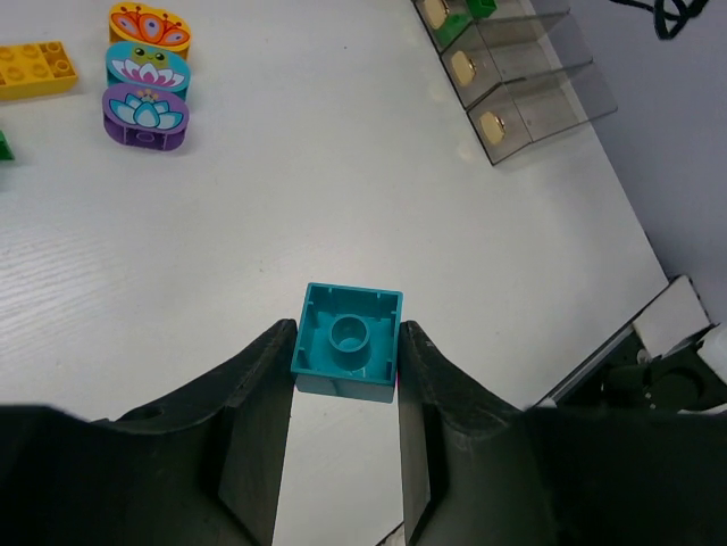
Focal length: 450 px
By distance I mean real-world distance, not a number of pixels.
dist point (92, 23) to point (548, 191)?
54.5 cm

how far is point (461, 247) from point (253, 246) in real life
23.9 cm

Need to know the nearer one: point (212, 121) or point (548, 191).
point (212, 121)

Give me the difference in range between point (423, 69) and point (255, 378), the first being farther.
45.1 cm

